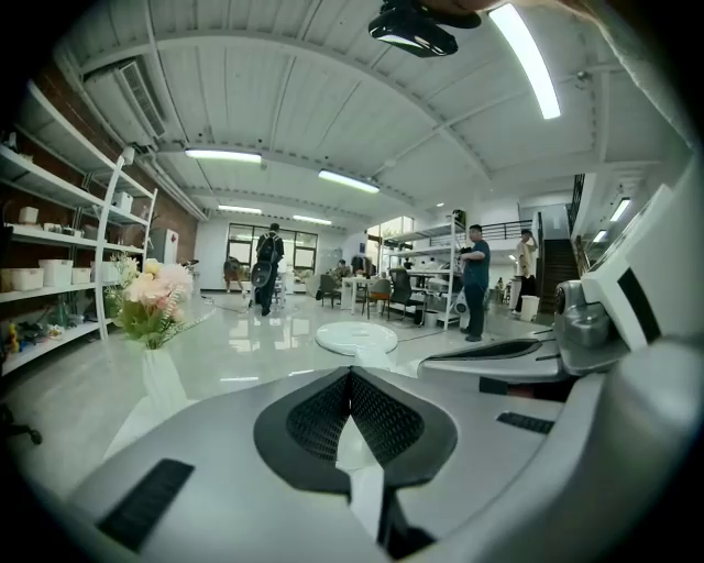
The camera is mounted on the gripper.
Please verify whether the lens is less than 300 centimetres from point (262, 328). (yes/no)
yes
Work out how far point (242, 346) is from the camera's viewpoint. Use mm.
1614 millimetres
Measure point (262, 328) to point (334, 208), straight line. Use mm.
4022 millimetres
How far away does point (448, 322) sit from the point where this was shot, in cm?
271.4 centimetres
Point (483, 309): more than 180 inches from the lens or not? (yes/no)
no
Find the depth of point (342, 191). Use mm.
3805 millimetres
